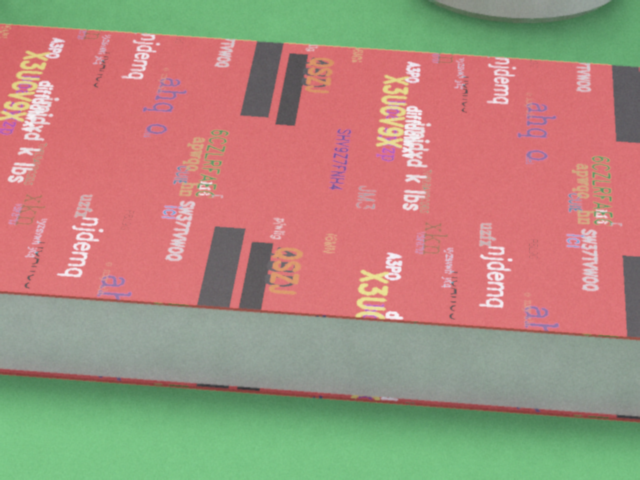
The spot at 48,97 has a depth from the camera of seven hundred twenty-eight millimetres.
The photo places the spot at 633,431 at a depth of six hundred thirty-seven millimetres.
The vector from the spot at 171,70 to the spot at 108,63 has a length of twenty-one millimetres.
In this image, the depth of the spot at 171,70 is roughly seven hundred forty-six millimetres.
